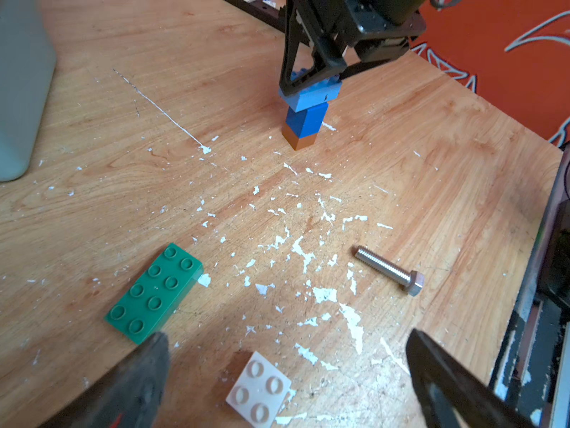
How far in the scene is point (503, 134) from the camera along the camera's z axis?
1.429ft

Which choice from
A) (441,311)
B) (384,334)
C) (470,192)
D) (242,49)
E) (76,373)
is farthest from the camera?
(242,49)

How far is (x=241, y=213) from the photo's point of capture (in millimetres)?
246

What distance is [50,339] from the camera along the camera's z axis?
6.61 inches

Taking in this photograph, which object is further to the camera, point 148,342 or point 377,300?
point 377,300

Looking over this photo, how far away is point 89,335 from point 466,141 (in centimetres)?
53.6

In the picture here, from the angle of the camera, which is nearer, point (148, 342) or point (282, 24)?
point (148, 342)

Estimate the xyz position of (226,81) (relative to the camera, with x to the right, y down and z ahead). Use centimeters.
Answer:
(-8.6, -18.3, 34.6)

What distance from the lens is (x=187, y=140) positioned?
0.277 metres

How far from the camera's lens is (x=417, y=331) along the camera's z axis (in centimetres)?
9.3

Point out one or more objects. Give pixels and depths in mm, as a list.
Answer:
- green eight-stud brick (155, 292): 179 mm
- white four-stud brick (259, 388): 161 mm
- brown brick (301, 143): 301 mm
- grey metal bolt (388, 271): 234 mm

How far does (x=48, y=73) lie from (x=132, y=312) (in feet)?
0.919

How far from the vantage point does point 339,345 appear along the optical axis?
0.667 ft

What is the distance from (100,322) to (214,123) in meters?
0.224

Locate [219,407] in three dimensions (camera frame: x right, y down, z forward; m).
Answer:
(-0.046, 0.125, 0.169)

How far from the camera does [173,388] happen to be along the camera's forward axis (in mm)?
170

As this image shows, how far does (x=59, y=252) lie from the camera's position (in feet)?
0.637

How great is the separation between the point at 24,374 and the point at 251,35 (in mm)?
495
